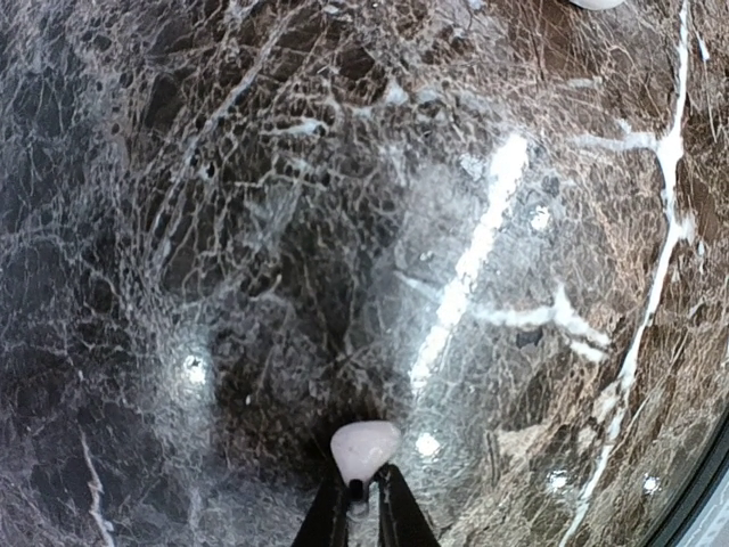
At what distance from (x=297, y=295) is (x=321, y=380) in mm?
21

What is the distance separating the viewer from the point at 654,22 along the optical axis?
0.283 ft

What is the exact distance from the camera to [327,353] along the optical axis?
0.293ft

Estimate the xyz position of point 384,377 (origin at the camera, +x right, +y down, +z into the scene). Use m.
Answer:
(0.007, 0.025, 0.092)

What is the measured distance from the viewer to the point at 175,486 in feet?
0.296

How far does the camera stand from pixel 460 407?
9.7 cm

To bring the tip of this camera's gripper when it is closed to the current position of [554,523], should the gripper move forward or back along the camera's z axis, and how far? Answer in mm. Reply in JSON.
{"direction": "forward", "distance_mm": 20}

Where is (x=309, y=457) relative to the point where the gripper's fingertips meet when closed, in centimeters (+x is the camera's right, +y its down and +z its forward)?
(-1.4, -0.7, 0.1)

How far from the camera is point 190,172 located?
0.258 ft

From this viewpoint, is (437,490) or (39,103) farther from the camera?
(437,490)

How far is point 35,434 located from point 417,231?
0.123 metres

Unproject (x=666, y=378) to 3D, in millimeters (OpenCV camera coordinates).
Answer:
(115, 38, 108)

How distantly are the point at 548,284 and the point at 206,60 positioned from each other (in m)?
0.100

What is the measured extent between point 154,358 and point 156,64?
6.9 cm

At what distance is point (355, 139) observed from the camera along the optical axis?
3.24 inches

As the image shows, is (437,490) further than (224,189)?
Yes

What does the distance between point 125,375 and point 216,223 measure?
4.5 cm

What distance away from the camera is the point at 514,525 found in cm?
10.9

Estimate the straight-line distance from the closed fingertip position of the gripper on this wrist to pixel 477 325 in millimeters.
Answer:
50

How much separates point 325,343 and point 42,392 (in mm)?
82

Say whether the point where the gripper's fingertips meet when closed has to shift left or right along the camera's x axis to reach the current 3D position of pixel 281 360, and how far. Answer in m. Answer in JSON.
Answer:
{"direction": "left", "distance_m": 0.019}

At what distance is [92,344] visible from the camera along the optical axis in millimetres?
81

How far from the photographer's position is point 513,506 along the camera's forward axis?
10.7cm

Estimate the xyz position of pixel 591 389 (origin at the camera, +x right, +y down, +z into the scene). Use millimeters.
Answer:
(74, 35, 103)
